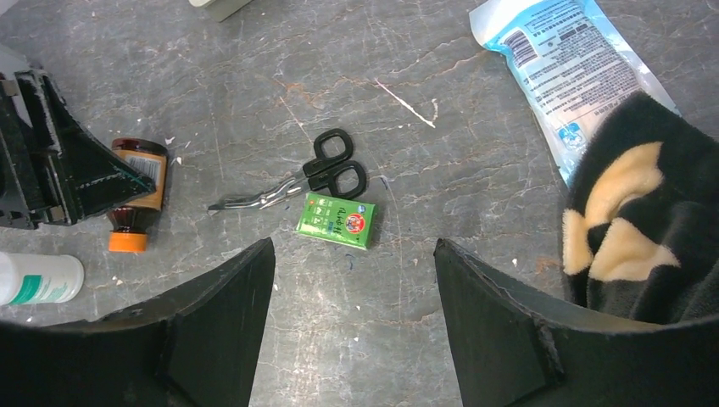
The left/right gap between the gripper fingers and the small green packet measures 1.5 centimetres to the left.
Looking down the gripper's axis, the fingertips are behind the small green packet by 8.8 centimetres.
